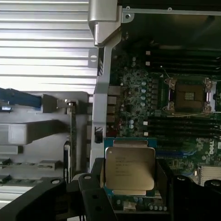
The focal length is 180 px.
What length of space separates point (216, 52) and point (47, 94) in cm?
36.0

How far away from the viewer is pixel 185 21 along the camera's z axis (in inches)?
9.35

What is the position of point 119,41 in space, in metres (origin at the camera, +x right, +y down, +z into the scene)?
(0.012, -0.090, 0.236)

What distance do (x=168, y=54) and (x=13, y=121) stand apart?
356mm

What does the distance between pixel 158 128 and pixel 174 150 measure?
5.6 cm

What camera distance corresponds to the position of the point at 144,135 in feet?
1.178

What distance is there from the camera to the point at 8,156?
1.296ft

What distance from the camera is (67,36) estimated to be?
0.396m

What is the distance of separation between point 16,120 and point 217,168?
0.427 m

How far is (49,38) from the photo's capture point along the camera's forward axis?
0.400 m

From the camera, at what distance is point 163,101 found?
36.3cm

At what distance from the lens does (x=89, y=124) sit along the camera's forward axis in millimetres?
387

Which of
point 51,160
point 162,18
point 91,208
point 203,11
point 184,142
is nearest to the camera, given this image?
point 91,208

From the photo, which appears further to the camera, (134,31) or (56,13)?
(56,13)

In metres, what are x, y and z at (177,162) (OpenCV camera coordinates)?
(0.135, 0.105, 0.360)

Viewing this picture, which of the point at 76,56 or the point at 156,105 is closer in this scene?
the point at 156,105

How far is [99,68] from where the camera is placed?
23.7 centimetres
